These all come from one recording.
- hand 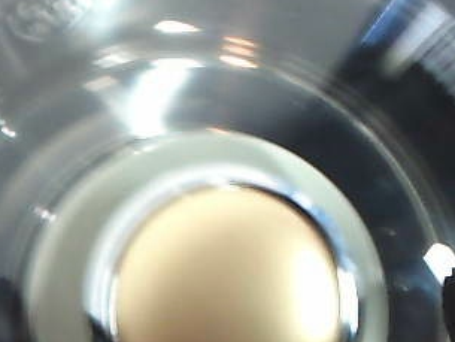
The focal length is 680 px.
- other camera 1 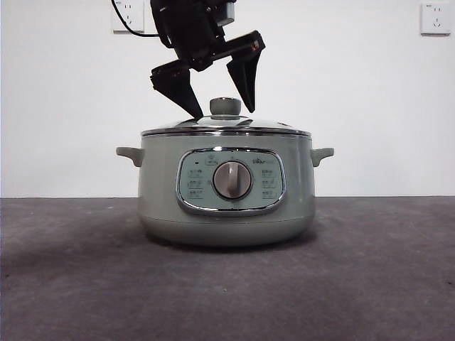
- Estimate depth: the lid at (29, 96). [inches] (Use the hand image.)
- Maybe 7.5 inches.
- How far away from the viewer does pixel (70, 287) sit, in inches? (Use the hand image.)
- The camera is 4.9 inches from pixel (70, 287).
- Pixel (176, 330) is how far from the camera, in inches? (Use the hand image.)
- Its depth is about 4.6 inches.
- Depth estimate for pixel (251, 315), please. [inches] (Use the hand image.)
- Looks like 4.6 inches.
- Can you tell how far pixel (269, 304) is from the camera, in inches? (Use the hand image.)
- Roughly 4.6 inches.
